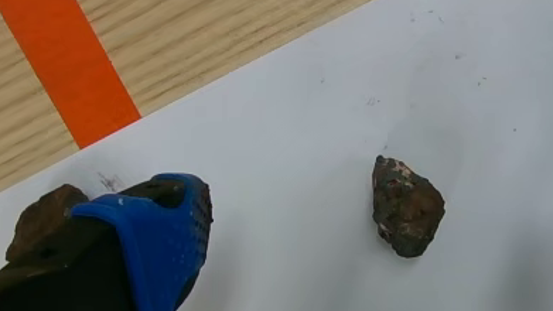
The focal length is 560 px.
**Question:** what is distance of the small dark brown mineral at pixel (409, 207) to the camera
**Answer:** The estimated depth of the small dark brown mineral at pixel (409, 207) from the camera is 5.7in.

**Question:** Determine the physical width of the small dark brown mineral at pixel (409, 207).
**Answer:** Measured across, the small dark brown mineral at pixel (409, 207) comes to 0.8in.

